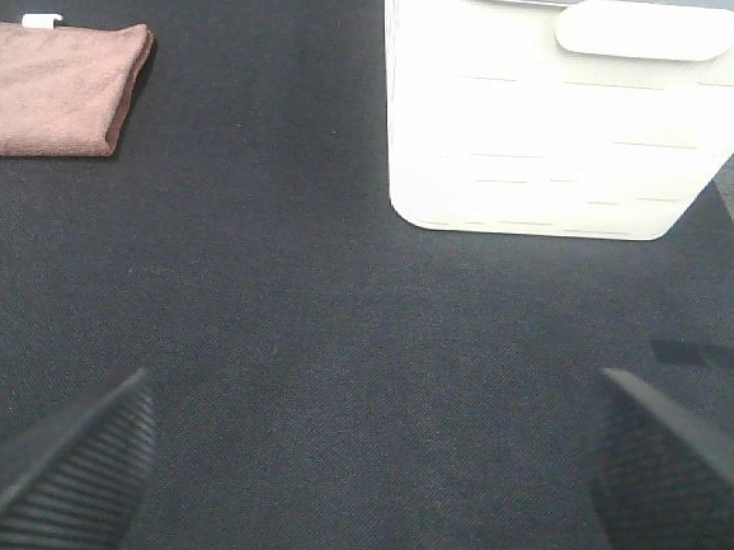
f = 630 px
> Find the distance between the surface at x=193, y=52 and the camera. Answer in cm.
57.5 centimetres
> I'd like to know which is nearer the camera: the surface at x=453, y=137 or the surface at x=66, y=170.
The surface at x=453, y=137
> I need to know: is the surface at x=301, y=344 nearer the camera than the surface at x=184, y=57 is? (yes/no)
Yes
> What's the depth to the surface at x=166, y=301 (cm)?
41.0 centimetres
> Does the surface at x=186, y=403 fall at a range of less than 70 centimetres from the camera? (yes/no)
Yes
> what's the real distance the surface at x=193, y=52 to the surface at x=184, y=57
Answer in cm.
1.1 centimetres
